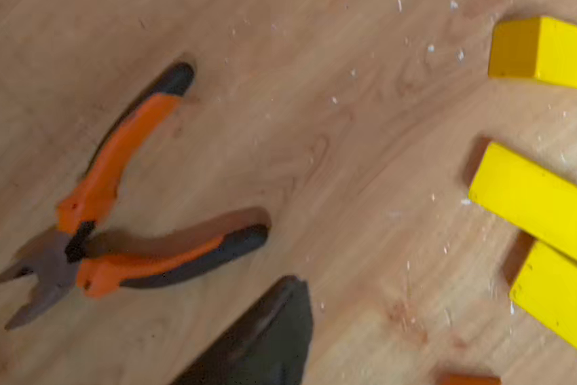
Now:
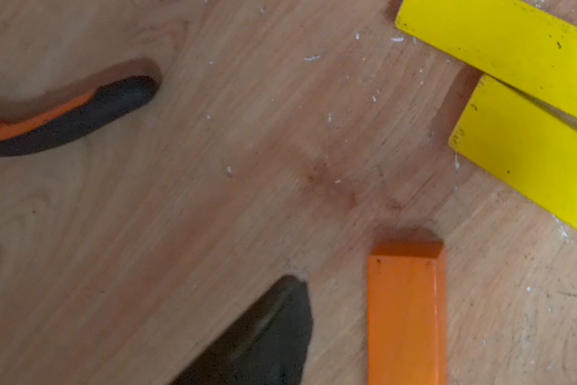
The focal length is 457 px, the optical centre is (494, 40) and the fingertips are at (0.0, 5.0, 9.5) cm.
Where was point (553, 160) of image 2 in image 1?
out of view
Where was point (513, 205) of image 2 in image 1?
[558, 348]
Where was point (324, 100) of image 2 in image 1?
[404, 250]
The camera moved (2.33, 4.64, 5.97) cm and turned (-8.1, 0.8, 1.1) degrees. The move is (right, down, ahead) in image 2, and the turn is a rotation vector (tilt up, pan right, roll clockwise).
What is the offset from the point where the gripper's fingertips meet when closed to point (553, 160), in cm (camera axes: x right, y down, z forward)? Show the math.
Match in image 1: out of view, so can't triangulate
Depth ≈ 17.1 cm
Right of the camera ≈ 2.2 cm
Down from the camera ≈ 4.2 cm
Offset = (right, down, depth) - fingertips = (2.2, 4.2, 17.1) - (0.0, 5.0, 9.5) = (2.2, -0.8, 7.6) cm
Would the fingertips close on that exact spot? no
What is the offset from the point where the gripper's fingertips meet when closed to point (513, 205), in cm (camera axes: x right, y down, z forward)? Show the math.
Match in image 1: (558, 348)
Lens distortion: small, but non-square pixels can throw off triangulation
Depth ≈ 18.6 cm
Right of the camera ≈ 0.8 cm
Down from the camera ≈ 6.3 cm
Offset = (right, down, depth) - fingertips = (0.8, 6.3, 18.6) - (0.0, 5.0, 9.5) = (0.8, 1.3, 9.1) cm
Would the fingertips close on that exact spot? no
